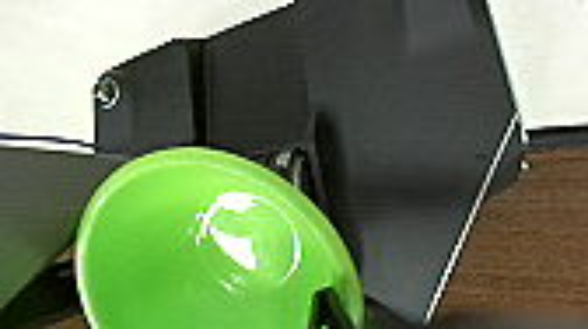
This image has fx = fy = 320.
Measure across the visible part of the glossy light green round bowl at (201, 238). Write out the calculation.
Real size ≈ 11.0 cm
Opposite edges: (78, 238), (341, 238)
Size in pixels = 341 − 78 = 263 px
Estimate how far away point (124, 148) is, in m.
0.55
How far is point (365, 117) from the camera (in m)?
0.39
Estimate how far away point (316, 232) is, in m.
0.12
